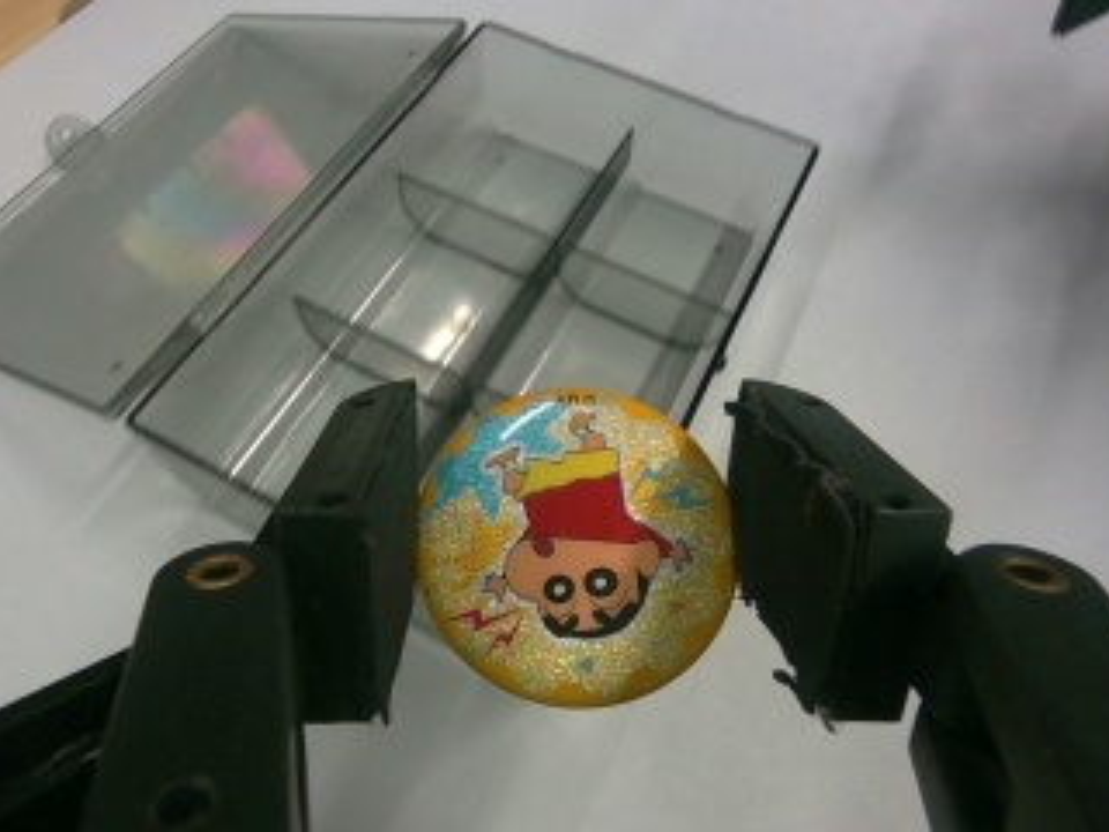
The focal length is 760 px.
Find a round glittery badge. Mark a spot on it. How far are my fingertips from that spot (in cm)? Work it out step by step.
Where the fingertips would meet: pixel (570, 466), depth ≈ 11.4 cm
Round glittery badge: pixel (573, 507), depth ≈ 9.1 cm
Ahead = object depth - fingertip depth = 9.1 - 11.4 = -2.3 cm
Right of the fingertips ≈ -0.2 cm
Down from the fingertips ≈ 0.3 cm
Straight-line distance = sqrt(ahead^2 + right^2 + down^2) = sqrt((-2.3)^2 + (-0.2)^2 + 0.3^2) = 2.3 cm
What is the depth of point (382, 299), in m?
0.253
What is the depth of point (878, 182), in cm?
29.3
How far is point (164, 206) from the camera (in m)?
0.276
